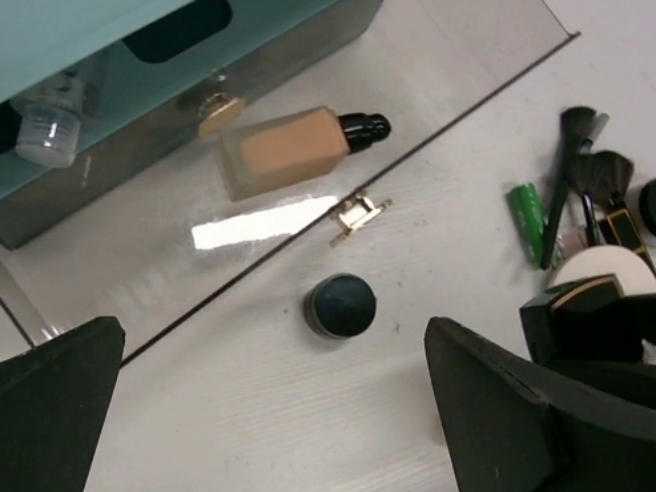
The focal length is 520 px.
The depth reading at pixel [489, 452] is 105 mm.
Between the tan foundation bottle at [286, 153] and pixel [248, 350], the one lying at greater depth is pixel [248, 350].
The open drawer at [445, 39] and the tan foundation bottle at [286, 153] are 266 mm apart.
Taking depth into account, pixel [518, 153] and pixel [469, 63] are 92 mm apart.
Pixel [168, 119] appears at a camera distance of 330 mm.
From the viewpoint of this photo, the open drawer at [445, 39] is 478 mm away.
